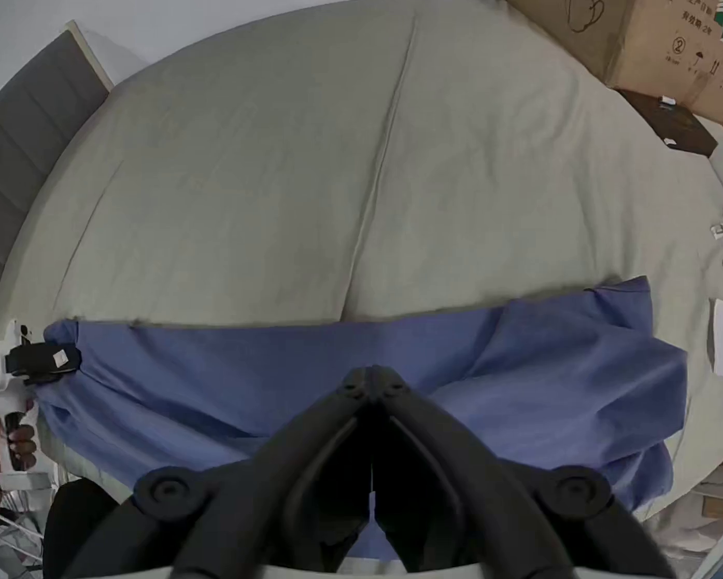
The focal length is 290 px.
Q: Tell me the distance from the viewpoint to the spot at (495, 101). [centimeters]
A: 30.7 cm.
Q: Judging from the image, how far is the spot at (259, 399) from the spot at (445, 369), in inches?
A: 5.5 in.
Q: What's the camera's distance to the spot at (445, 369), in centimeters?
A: 20.2 cm.
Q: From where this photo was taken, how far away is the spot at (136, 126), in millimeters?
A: 445 mm.
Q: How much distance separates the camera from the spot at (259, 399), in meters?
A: 0.208 m.
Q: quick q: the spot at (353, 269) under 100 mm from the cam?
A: No.
